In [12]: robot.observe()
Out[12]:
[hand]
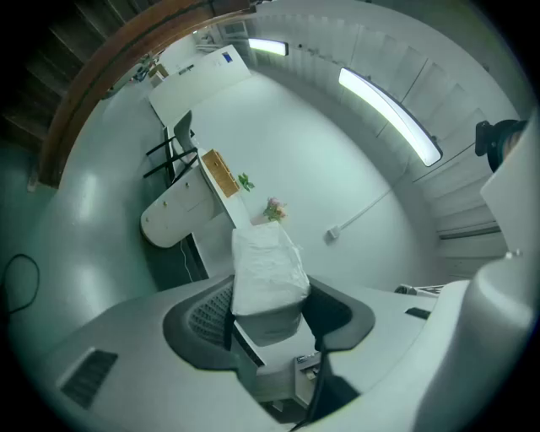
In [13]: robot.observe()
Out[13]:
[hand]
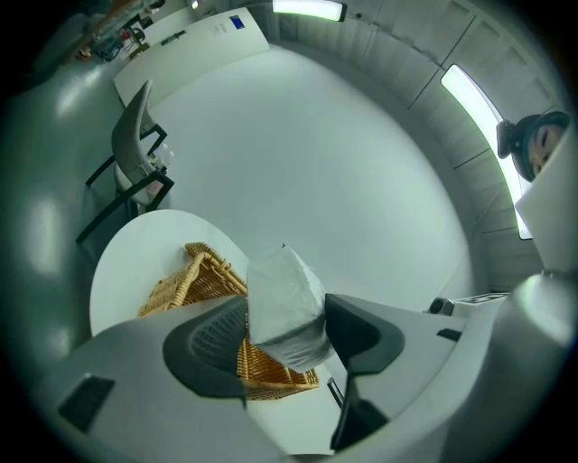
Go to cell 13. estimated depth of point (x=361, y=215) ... 69.5 cm
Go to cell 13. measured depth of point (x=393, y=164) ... 72.7 cm
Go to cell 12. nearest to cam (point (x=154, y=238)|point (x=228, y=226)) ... point (x=154, y=238)
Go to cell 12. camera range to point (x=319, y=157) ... 129.1 cm
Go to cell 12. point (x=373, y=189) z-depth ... 114.2 cm
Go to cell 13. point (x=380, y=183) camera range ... 71.4 cm
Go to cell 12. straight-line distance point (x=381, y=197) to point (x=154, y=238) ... 221.6 cm
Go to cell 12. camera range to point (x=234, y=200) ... 98.9 cm
